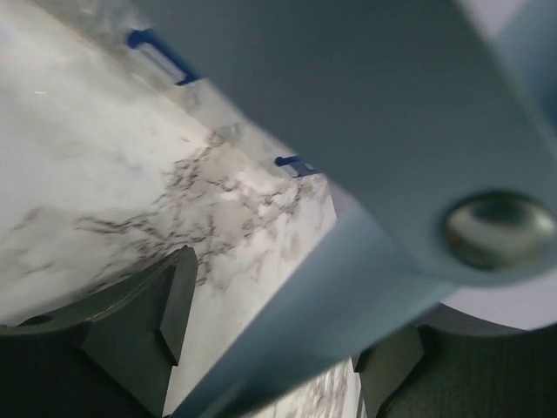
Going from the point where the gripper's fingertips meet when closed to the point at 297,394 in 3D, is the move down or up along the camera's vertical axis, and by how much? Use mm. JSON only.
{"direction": "down", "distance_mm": 121}

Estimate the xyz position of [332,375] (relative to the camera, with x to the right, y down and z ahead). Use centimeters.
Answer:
(5.1, 16.4, 34.3)

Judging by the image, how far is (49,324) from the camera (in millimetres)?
67

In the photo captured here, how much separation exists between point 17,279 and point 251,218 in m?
0.144

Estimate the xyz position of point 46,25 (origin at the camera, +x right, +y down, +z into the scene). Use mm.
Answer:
(-79, -63, 114)

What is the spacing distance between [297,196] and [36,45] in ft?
0.730

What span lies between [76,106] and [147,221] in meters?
0.051

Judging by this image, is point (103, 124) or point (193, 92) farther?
point (193, 92)

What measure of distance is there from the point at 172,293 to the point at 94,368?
47 mm

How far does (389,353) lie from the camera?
0.082m

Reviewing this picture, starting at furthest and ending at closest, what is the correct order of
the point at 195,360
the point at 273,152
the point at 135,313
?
the point at 273,152 → the point at 195,360 → the point at 135,313

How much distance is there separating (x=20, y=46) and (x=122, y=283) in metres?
0.081

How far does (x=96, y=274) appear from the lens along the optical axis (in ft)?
0.397

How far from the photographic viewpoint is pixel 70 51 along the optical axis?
12.1 cm

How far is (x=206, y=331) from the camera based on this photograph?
173mm

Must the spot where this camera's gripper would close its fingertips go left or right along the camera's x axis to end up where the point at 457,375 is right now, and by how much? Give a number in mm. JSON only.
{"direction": "right", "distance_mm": 35}

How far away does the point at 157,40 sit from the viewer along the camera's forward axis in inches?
4.51

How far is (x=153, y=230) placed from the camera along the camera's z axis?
14.8 centimetres

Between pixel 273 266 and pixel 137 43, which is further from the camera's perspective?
pixel 273 266

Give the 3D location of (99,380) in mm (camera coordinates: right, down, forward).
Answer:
(-38, 35, 70)

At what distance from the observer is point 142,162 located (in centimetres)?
14.6

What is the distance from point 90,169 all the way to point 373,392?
0.393ft

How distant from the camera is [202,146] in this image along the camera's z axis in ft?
0.614

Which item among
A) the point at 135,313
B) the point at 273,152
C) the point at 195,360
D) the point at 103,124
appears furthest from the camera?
the point at 273,152

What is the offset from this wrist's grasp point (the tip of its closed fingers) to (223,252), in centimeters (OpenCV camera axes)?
(-2.6, 0.4, 4.4)

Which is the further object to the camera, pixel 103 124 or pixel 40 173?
pixel 103 124

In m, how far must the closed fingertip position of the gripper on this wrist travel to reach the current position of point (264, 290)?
0.090
